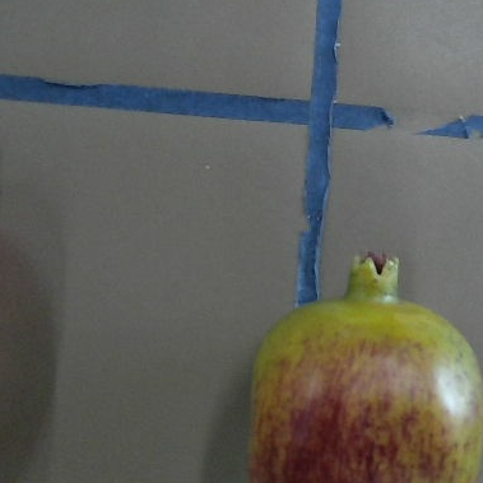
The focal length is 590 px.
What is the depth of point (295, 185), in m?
0.232
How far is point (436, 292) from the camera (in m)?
0.230
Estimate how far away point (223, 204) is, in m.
0.230
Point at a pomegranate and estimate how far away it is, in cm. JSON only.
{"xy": [368, 402], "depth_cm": 15.3}
